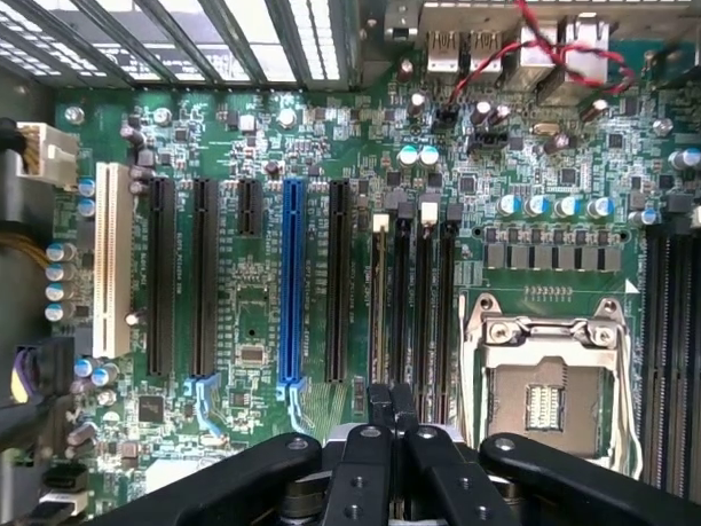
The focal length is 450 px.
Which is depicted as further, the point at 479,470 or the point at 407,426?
the point at 407,426

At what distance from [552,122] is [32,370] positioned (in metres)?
0.248

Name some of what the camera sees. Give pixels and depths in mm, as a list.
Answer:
- bare processor socket (545, 384): 201 mm

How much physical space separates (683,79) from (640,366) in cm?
12.7

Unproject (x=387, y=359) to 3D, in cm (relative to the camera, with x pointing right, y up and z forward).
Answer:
(1.7, -4.4, 20.4)

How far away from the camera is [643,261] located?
0.203 m

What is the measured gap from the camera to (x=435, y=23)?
182mm

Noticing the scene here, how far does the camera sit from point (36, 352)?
18.6cm

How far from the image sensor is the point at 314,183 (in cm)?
20.8

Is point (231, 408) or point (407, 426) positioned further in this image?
point (231, 408)

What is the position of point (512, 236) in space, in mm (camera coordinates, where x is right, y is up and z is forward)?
(74, 12, 205)

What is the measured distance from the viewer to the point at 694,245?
0.654 ft

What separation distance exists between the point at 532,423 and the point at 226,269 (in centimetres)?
15.7

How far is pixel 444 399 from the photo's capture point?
0.662ft

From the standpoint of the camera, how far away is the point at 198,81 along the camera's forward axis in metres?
0.204

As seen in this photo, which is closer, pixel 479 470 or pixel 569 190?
pixel 479 470

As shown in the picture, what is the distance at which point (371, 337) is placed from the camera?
0.204 meters

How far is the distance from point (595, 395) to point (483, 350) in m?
0.056
